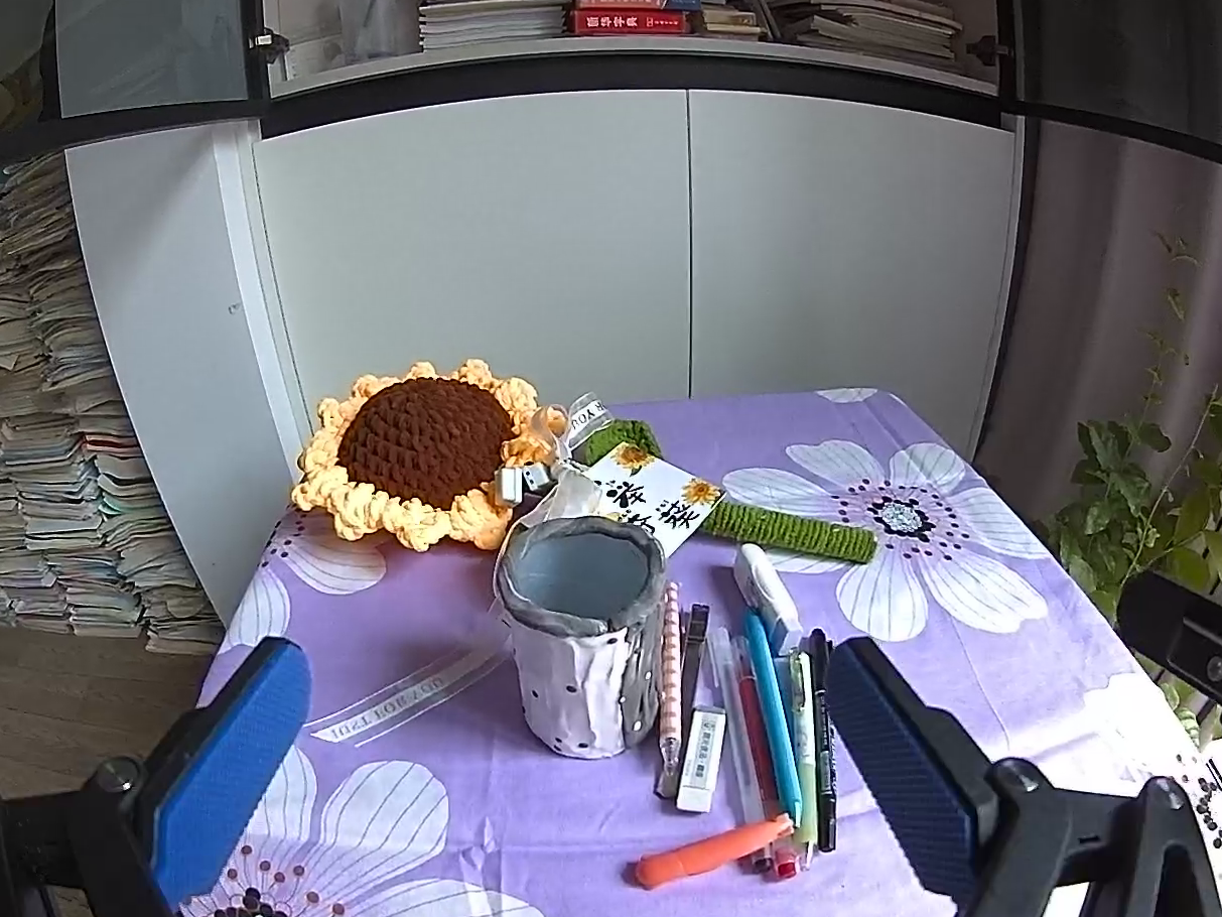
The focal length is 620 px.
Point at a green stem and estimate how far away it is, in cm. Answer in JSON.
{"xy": [783, 523], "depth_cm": 38.8}
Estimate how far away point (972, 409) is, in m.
0.877
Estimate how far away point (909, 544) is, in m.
0.391
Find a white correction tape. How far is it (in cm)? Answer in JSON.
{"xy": [766, 587], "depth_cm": 33.6}
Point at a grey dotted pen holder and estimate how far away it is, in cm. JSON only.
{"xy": [580, 640], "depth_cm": 22.8}
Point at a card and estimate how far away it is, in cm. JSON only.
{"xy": [654, 502], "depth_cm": 40.5}
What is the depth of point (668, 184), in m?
0.673
